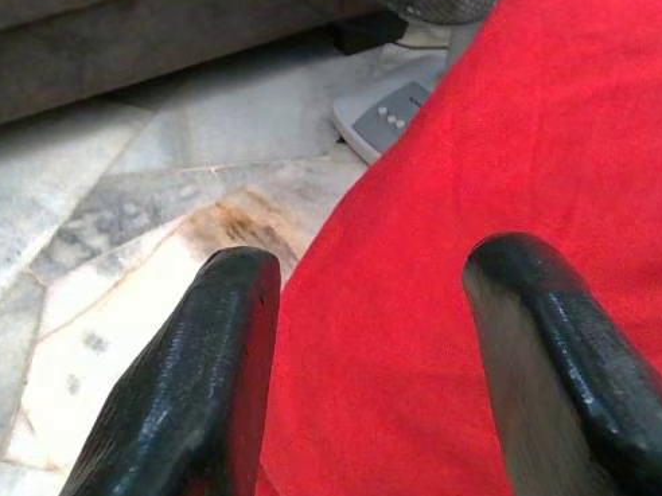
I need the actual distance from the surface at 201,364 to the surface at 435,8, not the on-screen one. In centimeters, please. 52 cm
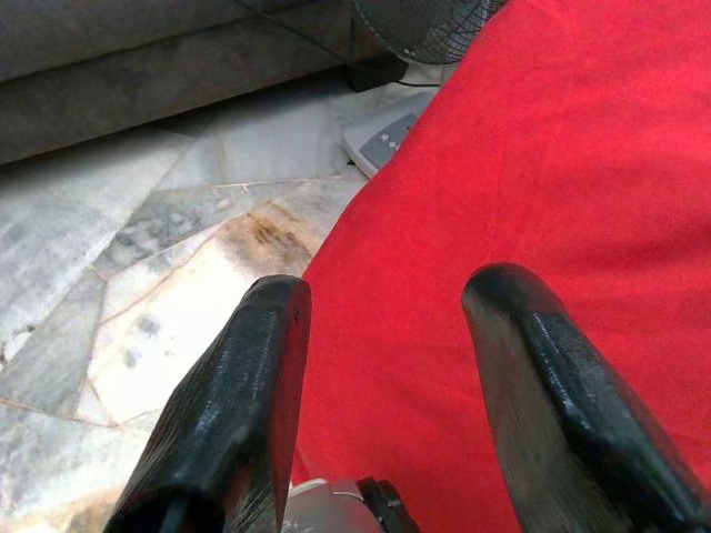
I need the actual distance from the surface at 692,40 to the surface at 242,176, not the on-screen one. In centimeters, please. 66 cm
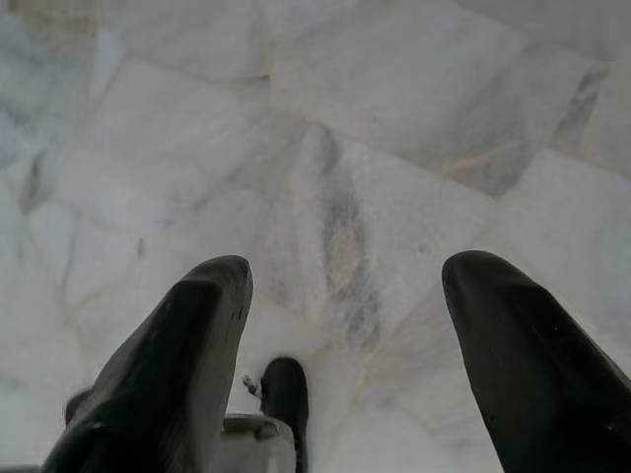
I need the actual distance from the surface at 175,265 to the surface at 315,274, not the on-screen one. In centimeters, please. 24 cm
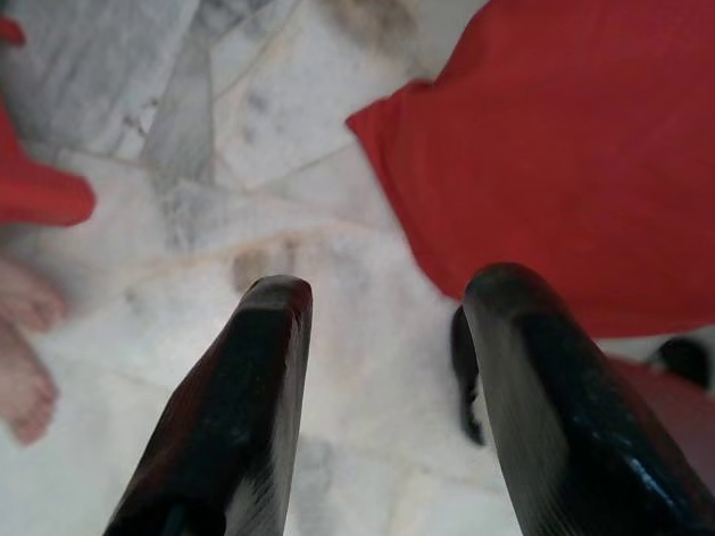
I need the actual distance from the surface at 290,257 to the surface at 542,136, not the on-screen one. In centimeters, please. 38 cm
